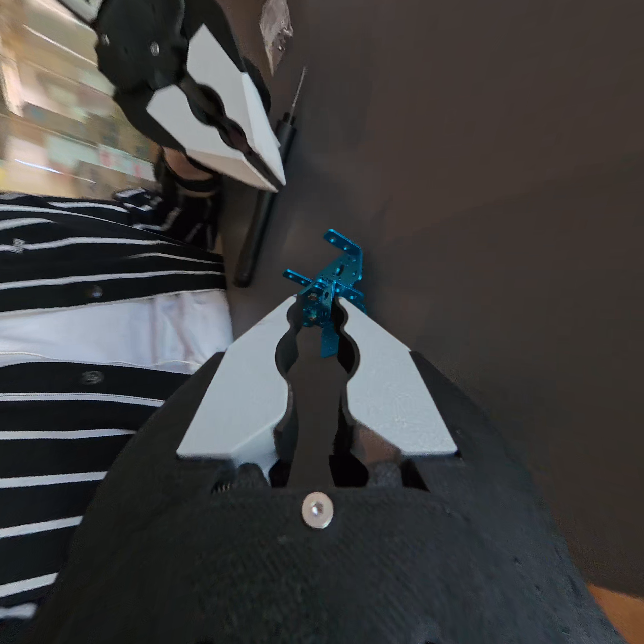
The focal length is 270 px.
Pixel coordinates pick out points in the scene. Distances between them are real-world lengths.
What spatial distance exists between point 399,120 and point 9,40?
408.6 cm

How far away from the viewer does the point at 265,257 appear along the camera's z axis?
26.5 cm

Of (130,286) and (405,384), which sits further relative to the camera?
(130,286)

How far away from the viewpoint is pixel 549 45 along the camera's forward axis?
10.2 centimetres

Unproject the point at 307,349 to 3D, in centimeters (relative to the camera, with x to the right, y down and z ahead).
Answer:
(-1.1, 2.2, 21.1)

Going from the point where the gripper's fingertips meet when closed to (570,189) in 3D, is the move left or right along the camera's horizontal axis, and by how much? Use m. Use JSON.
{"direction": "right", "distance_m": 0.090}

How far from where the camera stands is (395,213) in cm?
15.2

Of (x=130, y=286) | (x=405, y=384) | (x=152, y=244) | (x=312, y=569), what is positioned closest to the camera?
(x=312, y=569)

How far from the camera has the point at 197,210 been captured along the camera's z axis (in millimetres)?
371

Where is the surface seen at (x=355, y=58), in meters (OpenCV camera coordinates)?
(0.022, -0.173, 0.178)

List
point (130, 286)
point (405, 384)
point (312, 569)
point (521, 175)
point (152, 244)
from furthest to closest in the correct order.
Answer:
point (152, 244)
point (130, 286)
point (521, 175)
point (405, 384)
point (312, 569)

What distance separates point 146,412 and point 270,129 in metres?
0.24

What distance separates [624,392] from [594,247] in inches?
1.90

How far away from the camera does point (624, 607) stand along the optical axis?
0.08m

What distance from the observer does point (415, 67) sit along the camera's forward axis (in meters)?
0.14

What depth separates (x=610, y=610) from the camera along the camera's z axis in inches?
3.37

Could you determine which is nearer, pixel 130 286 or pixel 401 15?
pixel 401 15

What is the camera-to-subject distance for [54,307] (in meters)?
0.22

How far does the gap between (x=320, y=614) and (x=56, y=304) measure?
11.53 inches

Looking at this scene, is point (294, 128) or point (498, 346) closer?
point (498, 346)

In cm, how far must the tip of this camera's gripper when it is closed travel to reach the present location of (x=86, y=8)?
23.4

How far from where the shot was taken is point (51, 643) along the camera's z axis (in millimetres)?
38

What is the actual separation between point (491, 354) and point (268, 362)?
9.2 centimetres

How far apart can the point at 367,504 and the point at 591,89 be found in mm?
148

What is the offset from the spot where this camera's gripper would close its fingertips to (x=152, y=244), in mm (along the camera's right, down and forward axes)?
(-202, -80, 170)

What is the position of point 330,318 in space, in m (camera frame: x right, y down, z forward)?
(0.005, -0.002, 0.148)

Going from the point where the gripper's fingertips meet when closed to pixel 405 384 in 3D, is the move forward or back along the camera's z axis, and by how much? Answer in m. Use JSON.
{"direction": "back", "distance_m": 0.072}
